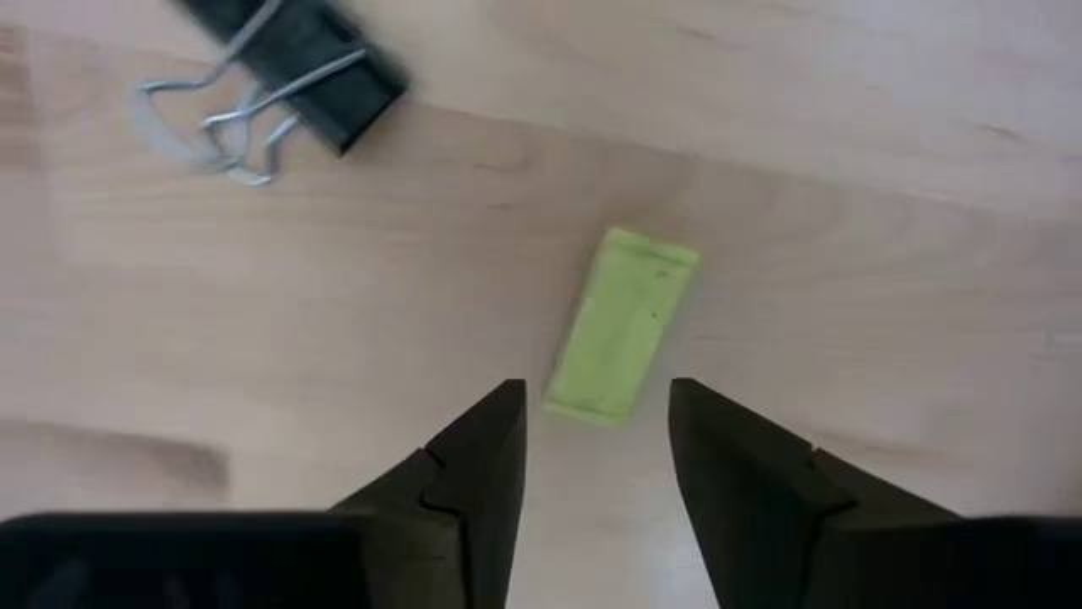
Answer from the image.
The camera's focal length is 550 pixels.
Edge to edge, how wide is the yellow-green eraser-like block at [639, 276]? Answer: 2.0 cm.
